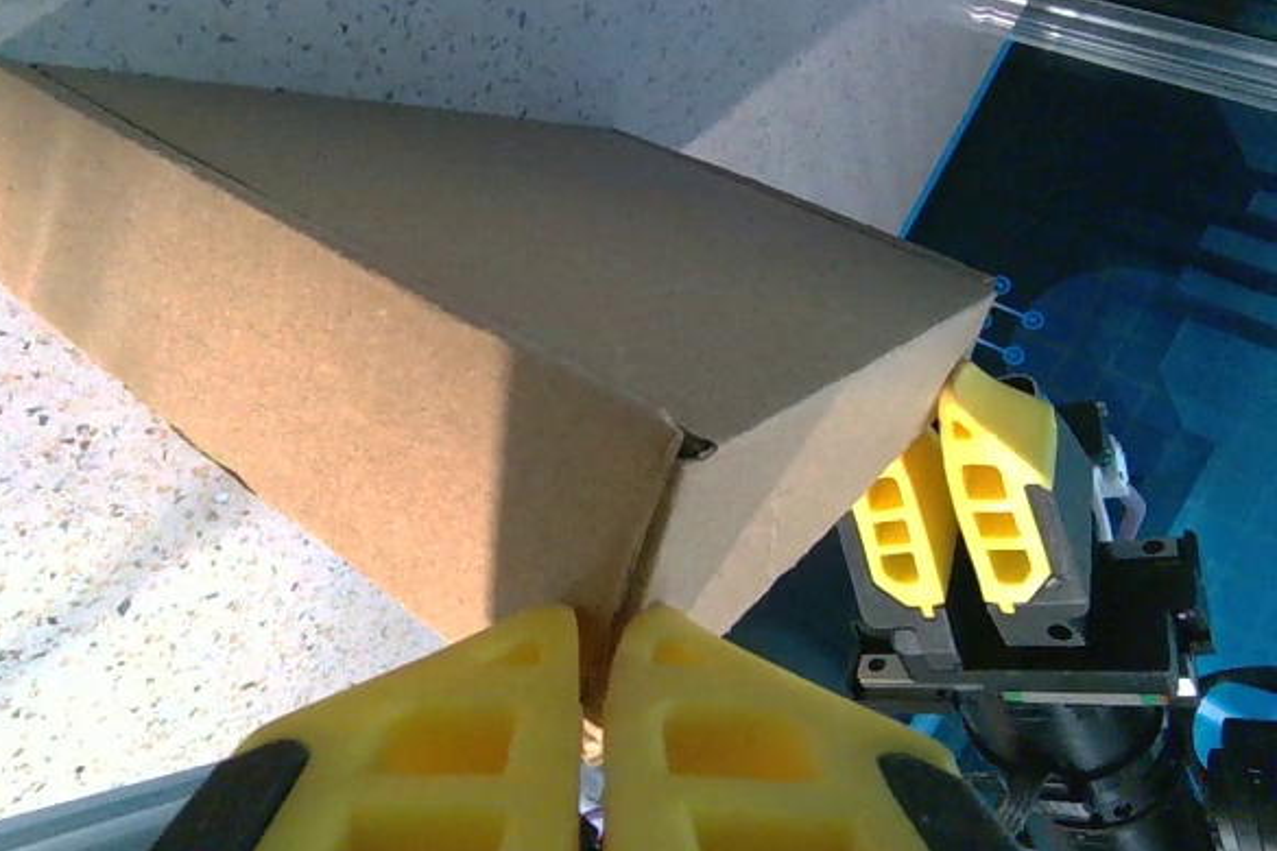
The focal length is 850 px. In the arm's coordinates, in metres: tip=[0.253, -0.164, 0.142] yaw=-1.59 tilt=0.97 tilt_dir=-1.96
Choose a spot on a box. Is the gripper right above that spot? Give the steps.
Box: at (538, 363)
Going straight down, the gripper lands at: (353, 487)
Offset right in the image ≈ 0.016 m
Offset up in the image ≈ 0.022 m
Image right, in the arm's axes = (cos(yaw), sin(yaw)) = (cos(-1.59), sin(-1.59)) = (-0.019, -1.000)
Image up, in the arm's axes = (-sin(yaw), cos(yaw)) = (1.000, -0.019)
Move = offset right × image right + offset up × image up = 0.016 × (-0.019, -1.000) + 0.022 × (1.000, -0.019) = (0.022, -0.016) m
Goal = tip + move = (0.253, -0.164) + (0.022, -0.016) = (0.275, -0.180) m
Distance to move = √(0.022² + (-0.016)²) = 0.027 m
Lined up (within 0.02 m)? 0.027 ≥ 0.02, so no
